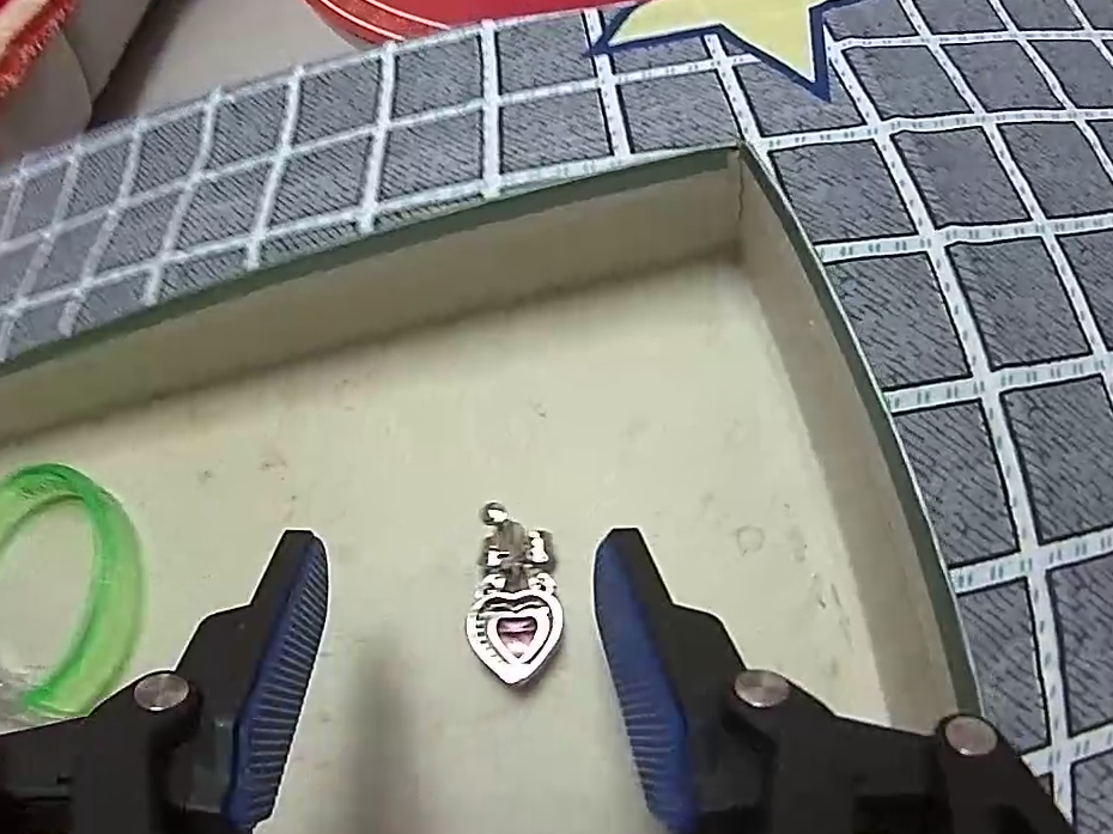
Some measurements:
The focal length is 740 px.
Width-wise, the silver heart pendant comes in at 2 cm.
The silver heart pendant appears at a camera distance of 14 cm.
